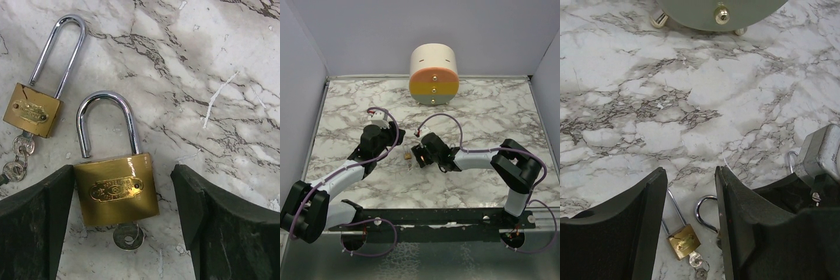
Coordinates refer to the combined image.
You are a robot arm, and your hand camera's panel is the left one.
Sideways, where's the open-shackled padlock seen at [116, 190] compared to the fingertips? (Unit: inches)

0.2 left

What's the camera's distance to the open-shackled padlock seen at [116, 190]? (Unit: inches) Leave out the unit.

5.6

